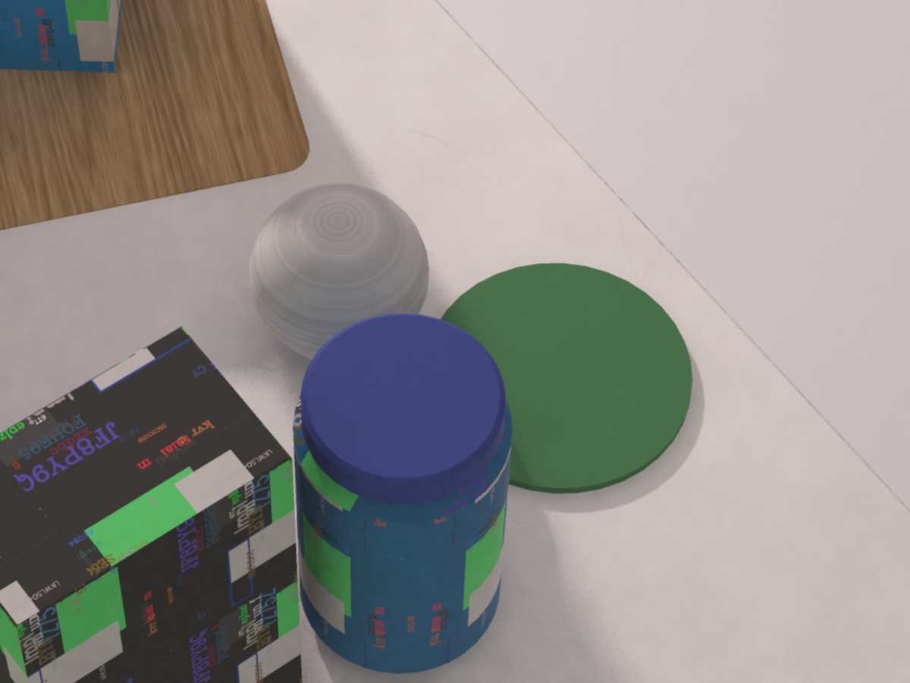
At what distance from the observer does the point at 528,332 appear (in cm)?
110.0

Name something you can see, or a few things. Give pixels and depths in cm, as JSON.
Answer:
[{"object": "ball", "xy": [335, 264], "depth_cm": 104.4}, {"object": "jar", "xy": [401, 492], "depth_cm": 91.9}]

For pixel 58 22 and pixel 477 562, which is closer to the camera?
pixel 477 562

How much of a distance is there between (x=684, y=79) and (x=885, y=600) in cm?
123.3

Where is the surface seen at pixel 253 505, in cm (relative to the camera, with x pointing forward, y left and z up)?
(88.2, 6.1, -5.0)

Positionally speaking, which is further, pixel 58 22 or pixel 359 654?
pixel 58 22

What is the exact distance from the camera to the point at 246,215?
1.132 m

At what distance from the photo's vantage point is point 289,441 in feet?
3.530

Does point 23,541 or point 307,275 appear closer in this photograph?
point 23,541

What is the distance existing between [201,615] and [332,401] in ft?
0.262

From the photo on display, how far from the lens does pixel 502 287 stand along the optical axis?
1111 millimetres

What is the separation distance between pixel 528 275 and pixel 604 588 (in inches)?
5.37

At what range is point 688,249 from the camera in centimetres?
215.2

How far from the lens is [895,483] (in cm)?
204.5

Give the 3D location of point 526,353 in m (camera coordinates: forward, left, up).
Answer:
(1.095, -0.027, -0.004)

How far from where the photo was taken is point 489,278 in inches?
43.85

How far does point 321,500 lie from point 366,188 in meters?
0.170

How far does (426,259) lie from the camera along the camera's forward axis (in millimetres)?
1072
